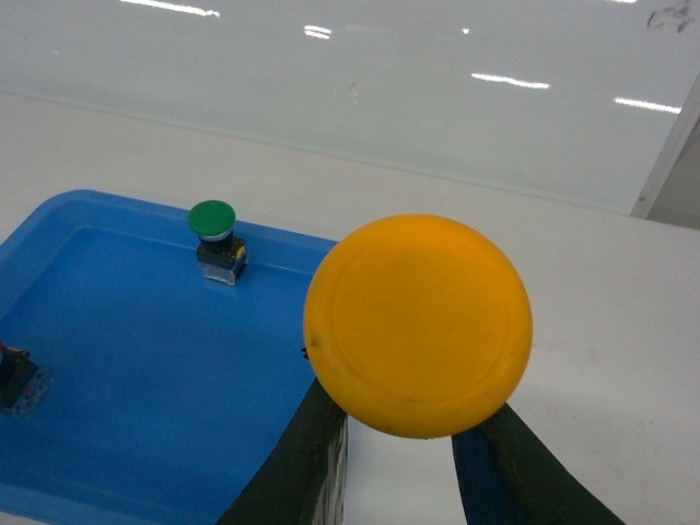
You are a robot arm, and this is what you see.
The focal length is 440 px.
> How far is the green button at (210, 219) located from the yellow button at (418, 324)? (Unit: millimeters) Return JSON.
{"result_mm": 309}
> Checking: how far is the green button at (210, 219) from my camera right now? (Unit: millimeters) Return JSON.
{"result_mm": 347}
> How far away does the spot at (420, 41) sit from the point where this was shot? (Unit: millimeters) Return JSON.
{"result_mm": 468}
